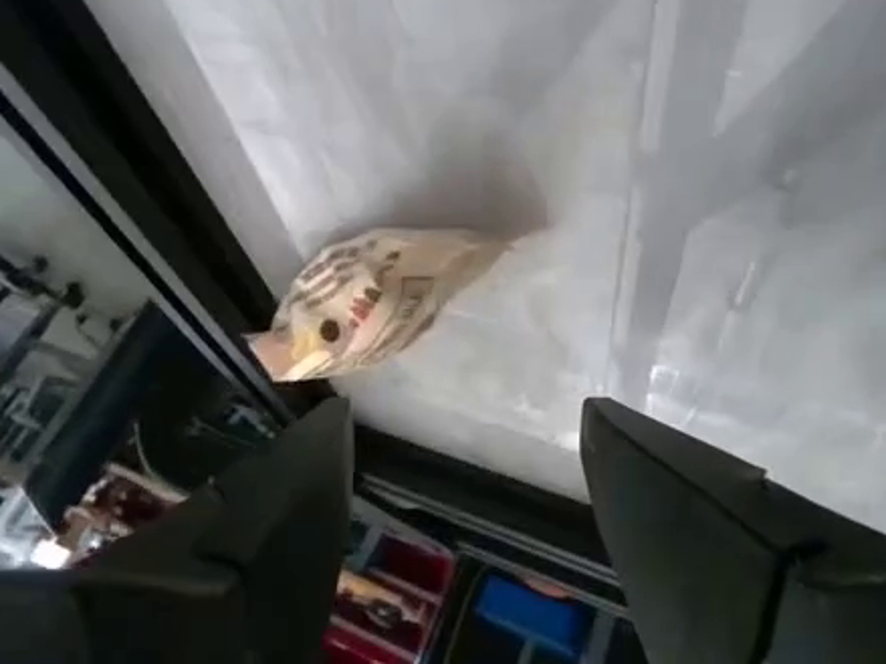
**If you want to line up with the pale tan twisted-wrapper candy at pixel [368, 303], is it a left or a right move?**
left

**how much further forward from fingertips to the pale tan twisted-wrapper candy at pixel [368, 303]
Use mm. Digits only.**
7

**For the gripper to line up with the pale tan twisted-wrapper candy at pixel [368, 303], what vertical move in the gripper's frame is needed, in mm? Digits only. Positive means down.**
-19

